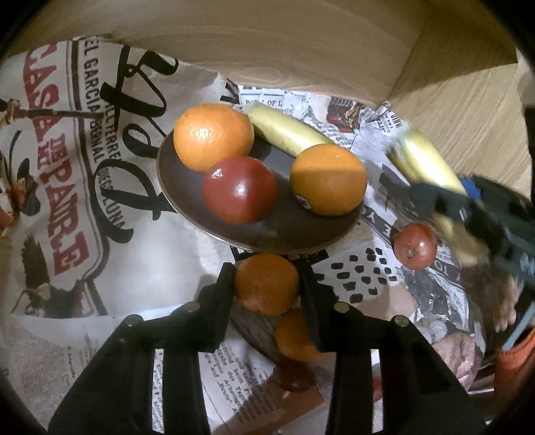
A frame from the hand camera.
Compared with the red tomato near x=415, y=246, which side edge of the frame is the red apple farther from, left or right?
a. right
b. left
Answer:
a.
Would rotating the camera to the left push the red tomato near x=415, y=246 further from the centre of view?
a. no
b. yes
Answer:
b.
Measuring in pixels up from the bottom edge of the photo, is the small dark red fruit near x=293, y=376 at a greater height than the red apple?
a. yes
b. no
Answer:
b.
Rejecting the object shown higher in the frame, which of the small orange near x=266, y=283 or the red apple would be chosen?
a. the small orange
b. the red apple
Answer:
a.
